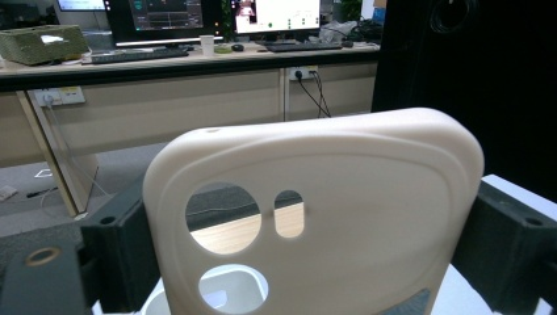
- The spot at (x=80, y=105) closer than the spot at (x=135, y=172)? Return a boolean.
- True
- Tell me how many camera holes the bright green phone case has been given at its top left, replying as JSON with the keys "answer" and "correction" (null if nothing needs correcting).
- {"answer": 3, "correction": "The phone case is cream, not bright green."}
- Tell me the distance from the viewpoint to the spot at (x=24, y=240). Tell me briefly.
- The depth is 1.38 meters.
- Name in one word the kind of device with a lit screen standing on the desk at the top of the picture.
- Monitor
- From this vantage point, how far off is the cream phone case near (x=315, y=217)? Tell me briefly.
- 0.07 meters or so.
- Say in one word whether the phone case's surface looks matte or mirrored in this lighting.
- Matte
